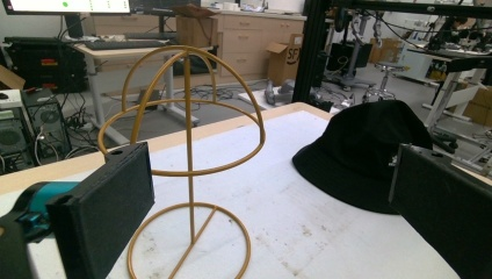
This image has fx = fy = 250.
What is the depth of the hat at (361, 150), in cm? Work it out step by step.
Physical span ≈ 20.6 cm
Edges: (337, 198), (389, 100)
Apparent span = √((389 − 337)² + (198 − 100)²) = 111 px
Depth = focal length × physical span / apparent span = 250 × 20.6 / 111 = 46.4 cm
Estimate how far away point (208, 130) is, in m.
0.649
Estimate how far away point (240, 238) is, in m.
0.361
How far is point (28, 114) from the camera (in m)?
1.361
